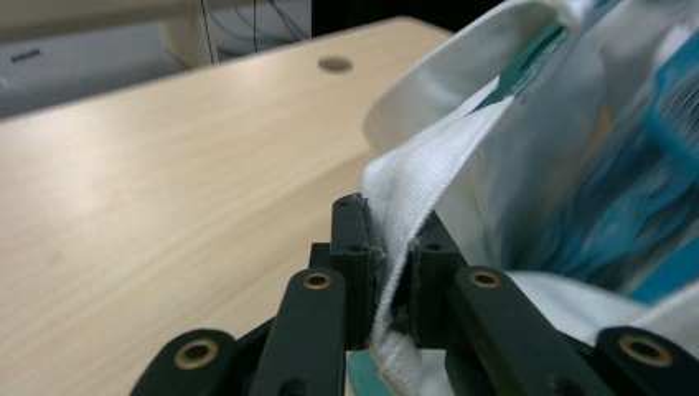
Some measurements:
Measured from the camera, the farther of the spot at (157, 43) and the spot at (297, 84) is the spot at (157, 43).
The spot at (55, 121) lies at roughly 349 millimetres from the camera.
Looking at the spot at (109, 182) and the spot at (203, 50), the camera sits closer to the spot at (109, 182).
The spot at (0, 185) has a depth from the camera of 285 millimetres.
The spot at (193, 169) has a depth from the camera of 320 millimetres.
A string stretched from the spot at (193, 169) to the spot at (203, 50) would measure 1503 millimetres.
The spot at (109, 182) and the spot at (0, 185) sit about 79 millimetres from each other.
